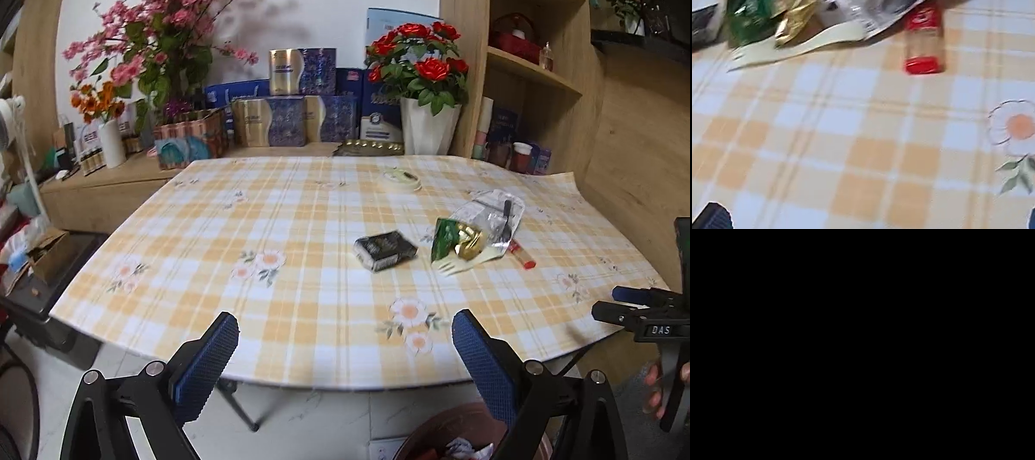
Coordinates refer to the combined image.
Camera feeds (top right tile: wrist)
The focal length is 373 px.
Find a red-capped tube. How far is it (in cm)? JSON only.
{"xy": [926, 38], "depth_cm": 25.3}
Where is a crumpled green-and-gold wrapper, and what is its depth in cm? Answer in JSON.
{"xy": [766, 9], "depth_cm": 27.5}
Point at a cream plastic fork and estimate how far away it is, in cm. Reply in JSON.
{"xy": [796, 49], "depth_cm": 27.2}
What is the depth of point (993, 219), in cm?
16.7
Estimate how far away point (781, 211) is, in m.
0.186
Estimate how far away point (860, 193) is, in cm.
18.8
